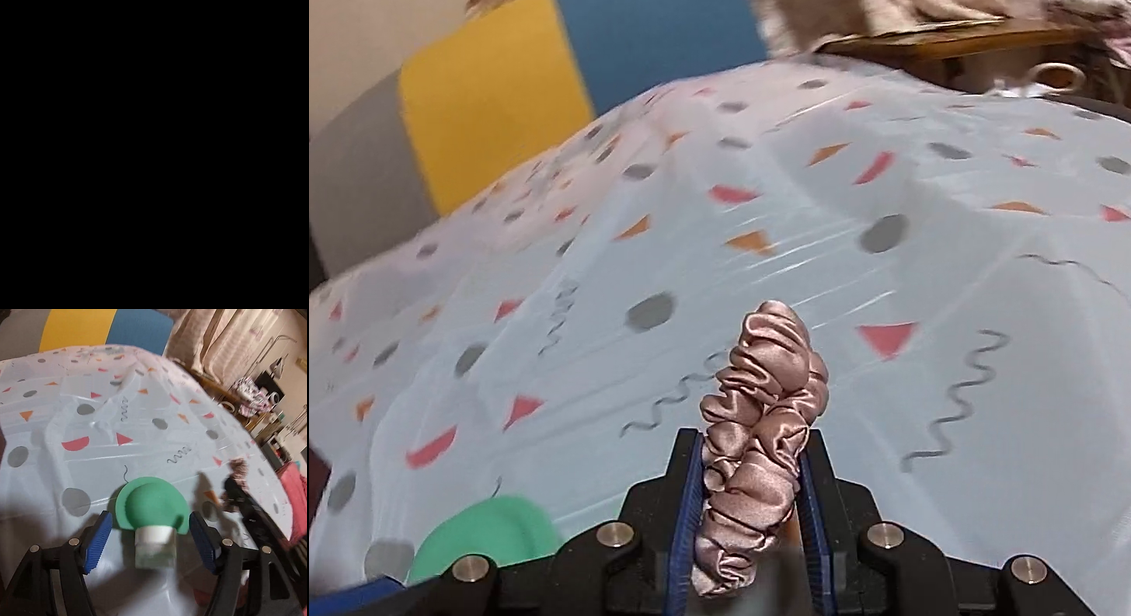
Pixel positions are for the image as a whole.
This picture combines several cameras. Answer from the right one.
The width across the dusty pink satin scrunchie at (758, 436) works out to 0.023 m.
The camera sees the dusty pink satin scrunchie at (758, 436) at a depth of 0.109 m.
